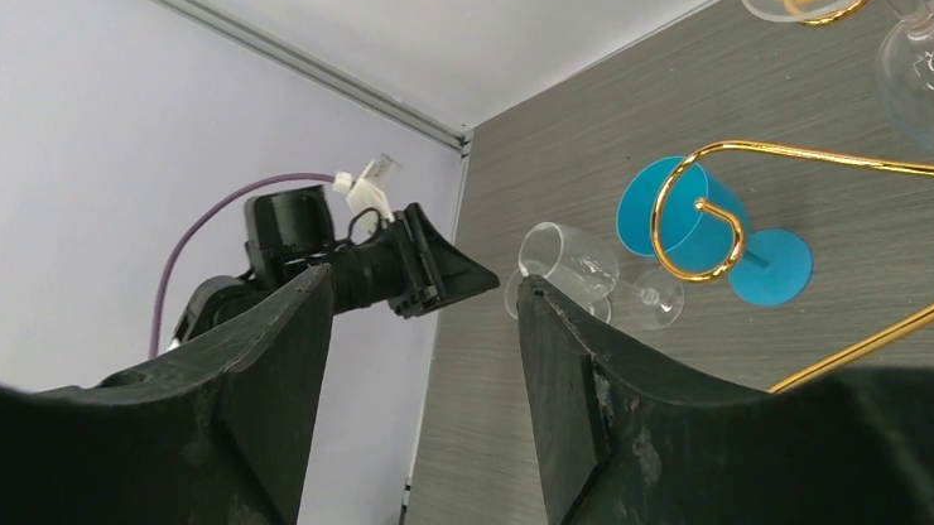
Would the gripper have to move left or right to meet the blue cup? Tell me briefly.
Confirmed: right.
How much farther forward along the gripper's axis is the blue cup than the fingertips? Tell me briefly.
Estimated 0.168m.
